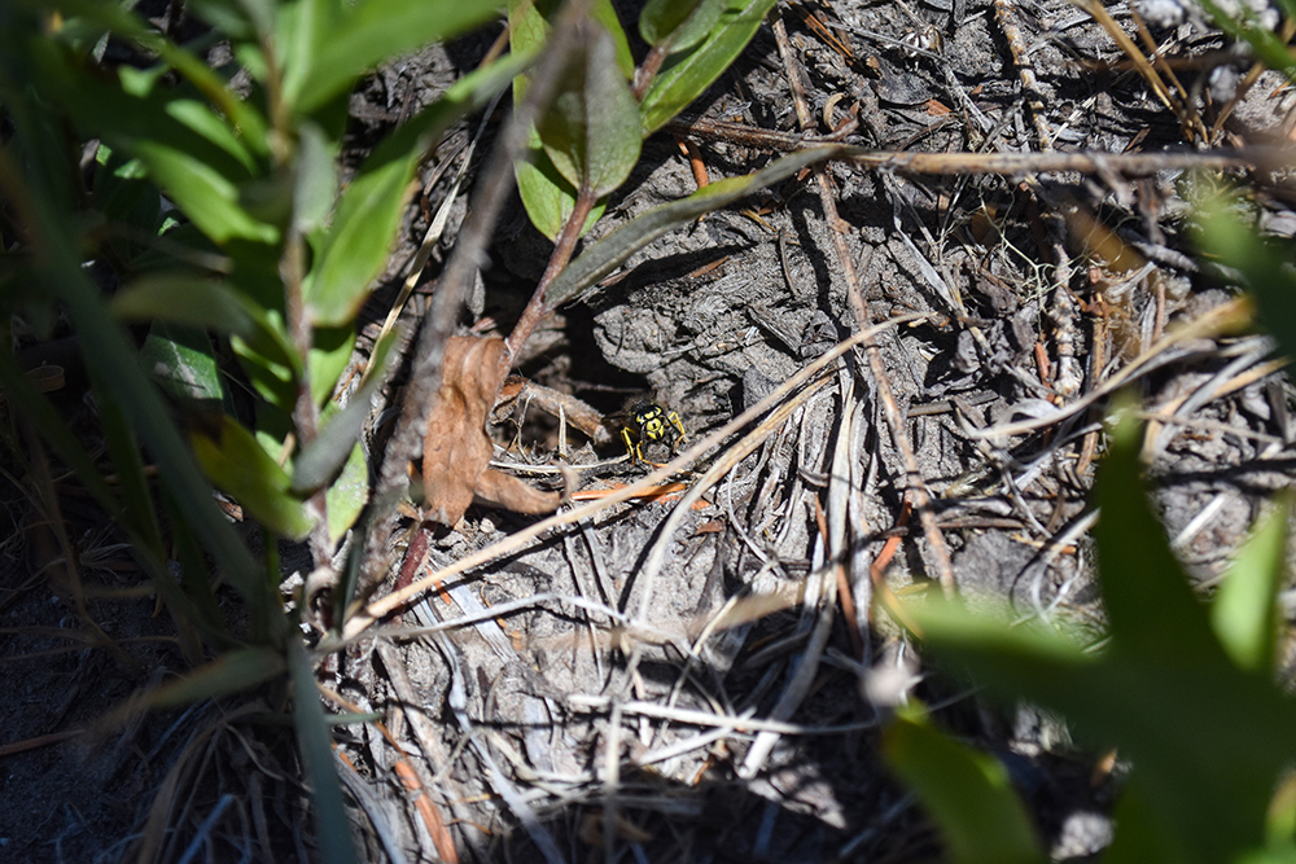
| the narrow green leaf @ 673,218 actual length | 0.046 m |
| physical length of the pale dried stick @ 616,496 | 0.104 m |
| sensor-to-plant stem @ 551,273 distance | 0.148 m |
